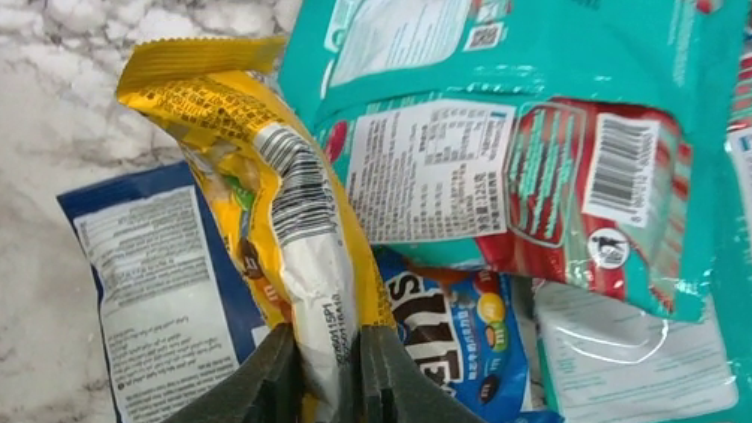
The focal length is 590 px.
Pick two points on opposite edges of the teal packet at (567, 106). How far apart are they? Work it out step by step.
Real size ≈ 16.6 cm
Opposite edges: (283, 65), (723, 129)
Size in pixels = √((723 - 283)² + (129 - 65)²) = 445 px
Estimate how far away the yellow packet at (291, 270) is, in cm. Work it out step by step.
Real size ≈ 10.3 cm
Opposite edges: (187, 40), (358, 416)
Size in pixels = √((358 - 187)² + (416 - 40)²) = 413 px
Depth = focal length · real size / size in pixels = 590 · 10.3 / 413 = 14.7 cm
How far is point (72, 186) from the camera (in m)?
0.274
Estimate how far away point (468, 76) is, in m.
0.198
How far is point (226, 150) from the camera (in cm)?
15.0
